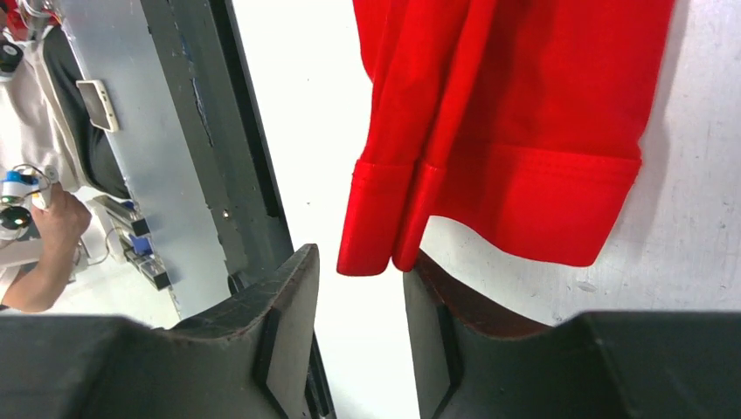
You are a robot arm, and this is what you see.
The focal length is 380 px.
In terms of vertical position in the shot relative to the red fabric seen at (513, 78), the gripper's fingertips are further down.
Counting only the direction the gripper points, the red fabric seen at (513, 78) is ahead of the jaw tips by 26 mm.
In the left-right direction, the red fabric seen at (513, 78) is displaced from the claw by 49 mm right.
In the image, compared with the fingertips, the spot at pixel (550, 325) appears lower.
